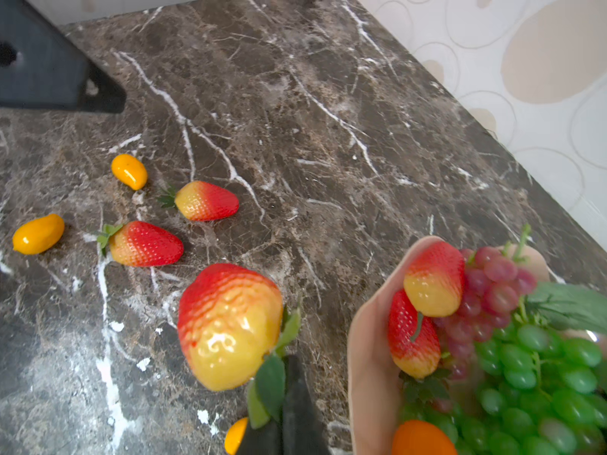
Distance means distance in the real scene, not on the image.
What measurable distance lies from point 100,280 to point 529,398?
0.363m

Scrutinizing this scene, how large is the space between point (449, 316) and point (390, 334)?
4.7cm

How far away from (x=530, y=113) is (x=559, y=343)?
300mm

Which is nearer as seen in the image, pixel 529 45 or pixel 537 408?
pixel 537 408

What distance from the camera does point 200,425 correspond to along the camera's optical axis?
7.76 inches

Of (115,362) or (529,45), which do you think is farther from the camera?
(529,45)

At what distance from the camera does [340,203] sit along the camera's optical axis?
304mm

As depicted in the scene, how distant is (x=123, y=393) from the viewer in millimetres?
194

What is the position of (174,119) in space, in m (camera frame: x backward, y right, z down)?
(-0.303, -0.161, -0.126)

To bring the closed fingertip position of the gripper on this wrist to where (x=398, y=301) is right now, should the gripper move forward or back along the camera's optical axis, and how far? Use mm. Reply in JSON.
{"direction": "forward", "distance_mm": 118}

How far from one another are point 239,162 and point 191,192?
0.078 meters

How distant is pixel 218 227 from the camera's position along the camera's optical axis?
26.2 cm

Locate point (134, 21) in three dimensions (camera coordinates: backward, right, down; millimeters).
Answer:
(-356, -251, -287)

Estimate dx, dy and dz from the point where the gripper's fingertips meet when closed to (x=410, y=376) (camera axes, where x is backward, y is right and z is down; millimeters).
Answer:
(-116, 92, 61)

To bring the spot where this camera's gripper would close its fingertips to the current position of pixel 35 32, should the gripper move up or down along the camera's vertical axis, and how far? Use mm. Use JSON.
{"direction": "up", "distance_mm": 102}

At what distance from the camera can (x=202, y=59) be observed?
0.352 meters

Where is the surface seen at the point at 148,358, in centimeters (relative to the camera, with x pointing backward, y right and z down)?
(-20.6, -13.1, 10.3)

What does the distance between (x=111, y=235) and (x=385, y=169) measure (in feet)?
1.016

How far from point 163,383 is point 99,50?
1.315 feet

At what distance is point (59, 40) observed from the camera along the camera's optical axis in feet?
0.230

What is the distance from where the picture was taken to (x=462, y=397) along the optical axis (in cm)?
23.9

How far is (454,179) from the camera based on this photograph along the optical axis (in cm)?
35.4

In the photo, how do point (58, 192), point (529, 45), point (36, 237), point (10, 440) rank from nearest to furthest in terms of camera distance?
point (10, 440)
point (36, 237)
point (58, 192)
point (529, 45)

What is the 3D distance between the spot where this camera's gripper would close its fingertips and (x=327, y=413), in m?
0.161

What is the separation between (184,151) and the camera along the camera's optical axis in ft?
0.947

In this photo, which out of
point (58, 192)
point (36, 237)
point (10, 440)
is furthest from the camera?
point (58, 192)

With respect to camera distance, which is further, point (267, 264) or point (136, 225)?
point (267, 264)
